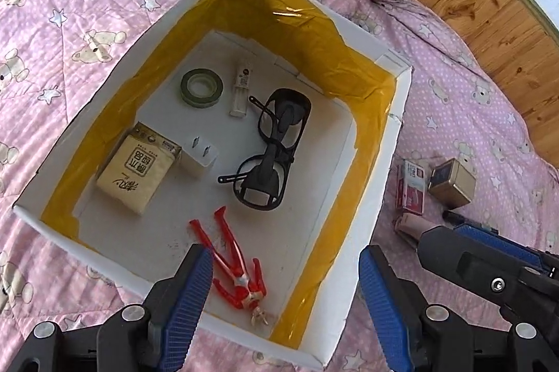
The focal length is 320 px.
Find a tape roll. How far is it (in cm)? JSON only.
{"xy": [200, 86], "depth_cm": 34.4}
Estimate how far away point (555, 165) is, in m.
0.600
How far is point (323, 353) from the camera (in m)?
0.187
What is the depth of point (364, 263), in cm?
11.6
